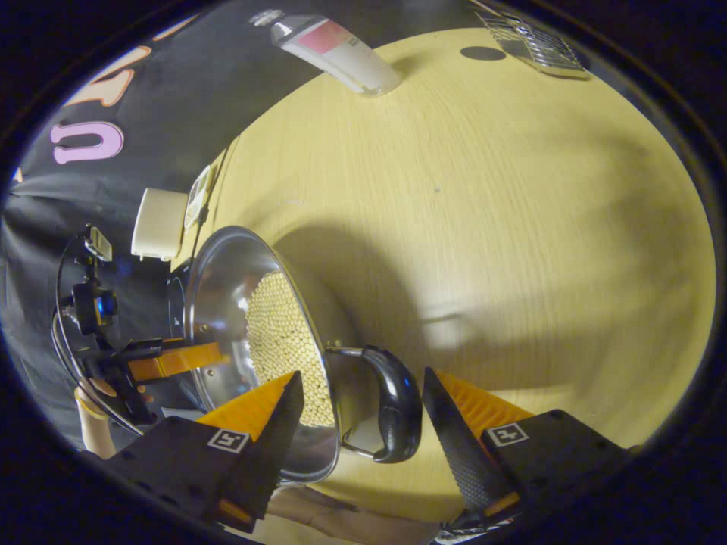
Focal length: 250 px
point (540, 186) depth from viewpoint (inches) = 4.7
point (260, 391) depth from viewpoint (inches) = 4.3
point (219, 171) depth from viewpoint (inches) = 17.1
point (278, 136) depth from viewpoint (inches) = 11.9
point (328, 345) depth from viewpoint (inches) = 4.7
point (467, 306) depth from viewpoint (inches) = 5.7
